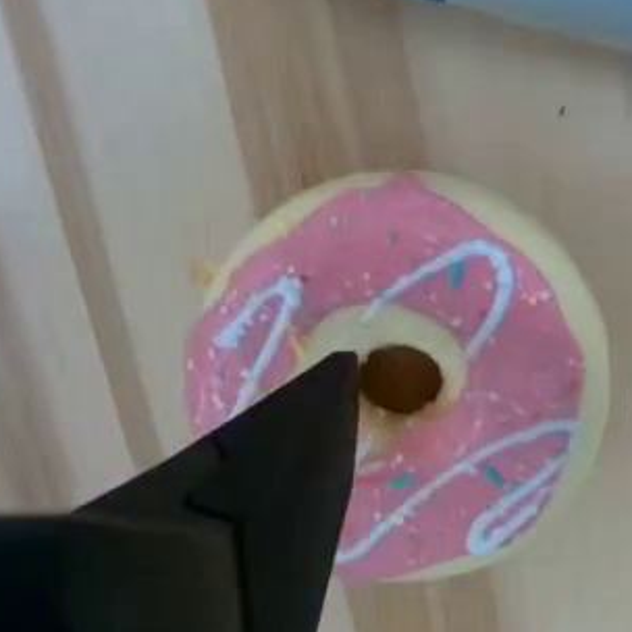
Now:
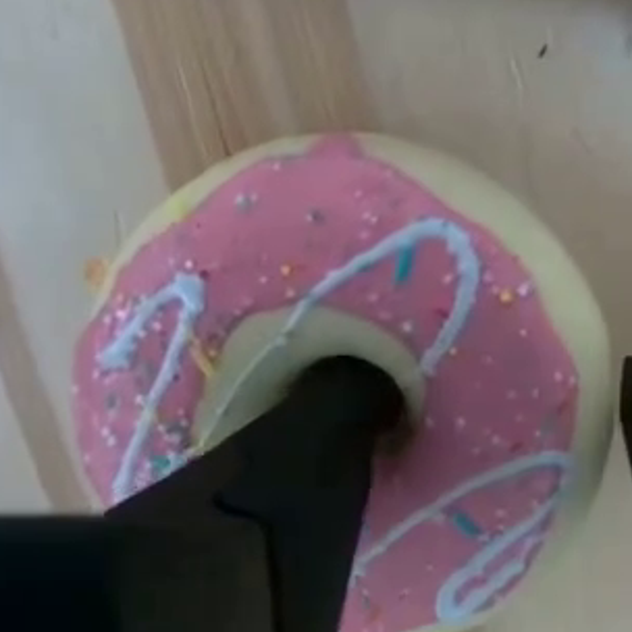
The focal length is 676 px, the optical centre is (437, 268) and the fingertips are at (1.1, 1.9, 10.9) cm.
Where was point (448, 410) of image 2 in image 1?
[483, 386]
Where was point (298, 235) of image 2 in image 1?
[377, 250]
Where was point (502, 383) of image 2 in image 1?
[527, 366]
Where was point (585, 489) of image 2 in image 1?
[588, 450]
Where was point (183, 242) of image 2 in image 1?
[287, 252]
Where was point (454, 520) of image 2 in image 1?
[484, 472]
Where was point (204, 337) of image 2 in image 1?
[299, 326]
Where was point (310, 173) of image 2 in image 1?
[387, 202]
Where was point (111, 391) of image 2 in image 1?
[222, 367]
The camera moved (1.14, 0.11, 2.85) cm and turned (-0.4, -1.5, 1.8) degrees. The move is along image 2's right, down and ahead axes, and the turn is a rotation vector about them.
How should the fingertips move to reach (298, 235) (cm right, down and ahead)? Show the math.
Match in image 1: (377, 250)
Lens distortion: small
With the camera's turn undone = (377, 250) rotated by (0.4, 1.5, -1.8) degrees = (394, 247)
Shift in x = 394 − 298 = 96 px
Pixels from centre = 394 − 437 = -43 px
Depth = (focal length × move right − pixels from centre × move ahead) ÷ shift = (676 × 1.14 − (-43) × 2.85) ÷ 96 = (770.64 − (-122.55)) ÷ 96 = 893.19 ÷ 96 = 9.3 cm
Right of the camera = (x − centre x) × depth ÷ focal length = (298 − 437) × 9.3 ÷ 676 = -1.9 cm
Down from the camera = (y − centre y) × depth ÷ focal length = (235 − 268) × 9.3 ÷ 676 = -0.5 cm
Offset = (right, down, depth) − fingertips = (-1.9, -0.5, 9.3) − (1.1, 1.9, 10.9) = (-3.0, -2.4, -1.6) cm
Would the fingertips close on that exact spot? no
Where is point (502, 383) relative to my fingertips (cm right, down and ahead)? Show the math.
Match in image 1: (527, 366)
Lens distortion: small
With the camera's turn undone = (527, 366) rotated by (0.4, 1.5, -1.8) degrees = (548, 358)
Shift in x = 548 − 502 = 46 px
Pixels from centre = 548 − 437 = 111 px
Depth = (focal length × move right − pixels from centre × move ahead) ÷ shift = (676 × 1.14 − 111 × 2.85) ÷ 46 = (770.64 − 316.35) ÷ 46 = 454.29 ÷ 46 = 9.9 cm
Right of the camera = (x − centre x) × depth ÷ focal length = (502 − 437) × 9.9 ÷ 676 = 1.0 cm
Down from the camera = (y − centre y) × depth ÷ focal length = (383 − 268) × 9.9 ÷ 676 = 1.7 cm
Offset = (right, down, depth) − fingertips = (1.0, 1.7, 9.9) − (1.1, 1.9, 10.9) = (-0.1, -0.2, -1.0) cm
Would the fingertips close on that exact spot? yes
